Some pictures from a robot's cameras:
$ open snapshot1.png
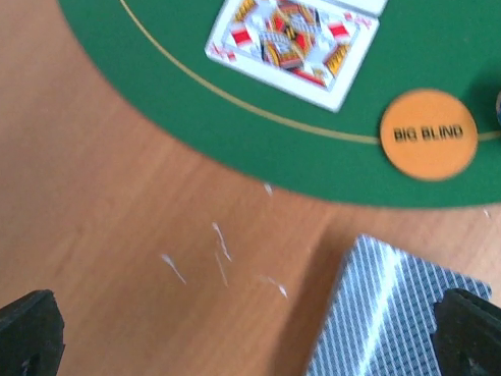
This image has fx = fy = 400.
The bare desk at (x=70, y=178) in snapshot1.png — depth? ~9.0 inches
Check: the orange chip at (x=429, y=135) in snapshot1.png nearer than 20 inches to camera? yes
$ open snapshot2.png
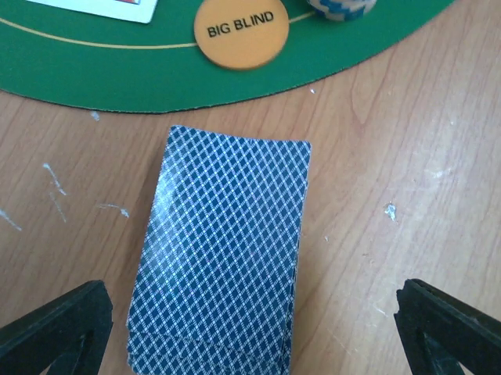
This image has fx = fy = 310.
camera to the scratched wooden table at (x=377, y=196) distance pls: ~5.8 inches
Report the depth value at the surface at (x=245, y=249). ~4.7 inches
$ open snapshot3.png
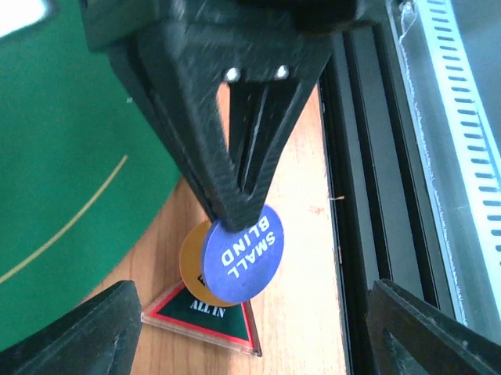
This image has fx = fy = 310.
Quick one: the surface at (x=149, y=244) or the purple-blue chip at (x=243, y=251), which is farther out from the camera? the surface at (x=149, y=244)
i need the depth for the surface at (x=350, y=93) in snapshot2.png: ~6.1 inches
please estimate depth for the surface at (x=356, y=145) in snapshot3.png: ~8.7 inches
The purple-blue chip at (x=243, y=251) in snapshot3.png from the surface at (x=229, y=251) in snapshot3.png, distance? ~0.3 inches
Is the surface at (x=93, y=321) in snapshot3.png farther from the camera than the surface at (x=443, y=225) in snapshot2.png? no
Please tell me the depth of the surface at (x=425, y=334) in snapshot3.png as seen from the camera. ~2.5 inches
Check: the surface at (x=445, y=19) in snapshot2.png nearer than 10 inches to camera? yes
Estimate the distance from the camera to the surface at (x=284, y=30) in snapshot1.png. ~8.8 inches
